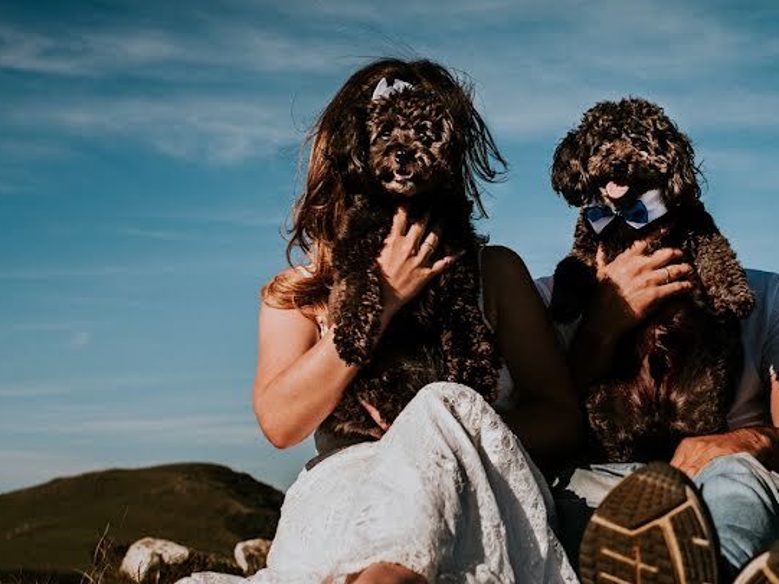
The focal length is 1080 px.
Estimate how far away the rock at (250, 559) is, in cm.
767.2
